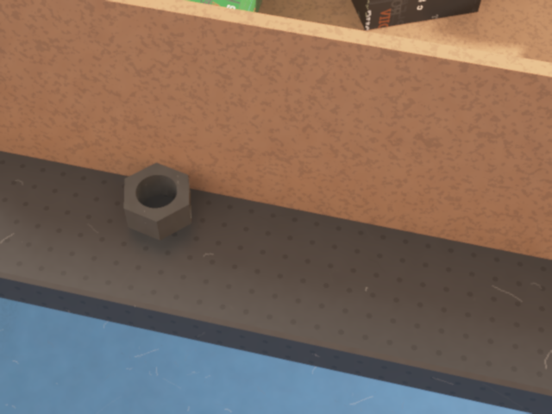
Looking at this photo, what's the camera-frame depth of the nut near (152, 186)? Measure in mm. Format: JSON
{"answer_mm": 410}

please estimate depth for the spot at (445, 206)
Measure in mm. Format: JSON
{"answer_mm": 383}

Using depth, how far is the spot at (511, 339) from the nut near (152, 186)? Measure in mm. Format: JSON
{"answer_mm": 192}

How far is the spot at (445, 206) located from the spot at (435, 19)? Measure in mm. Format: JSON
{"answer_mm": 163}

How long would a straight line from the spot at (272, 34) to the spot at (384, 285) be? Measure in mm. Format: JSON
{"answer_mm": 139}

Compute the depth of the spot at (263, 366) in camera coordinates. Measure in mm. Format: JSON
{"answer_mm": 1165}

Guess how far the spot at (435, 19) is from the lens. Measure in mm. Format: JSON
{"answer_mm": 495}

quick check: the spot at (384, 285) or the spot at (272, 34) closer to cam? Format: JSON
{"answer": "spot at (272, 34)"}

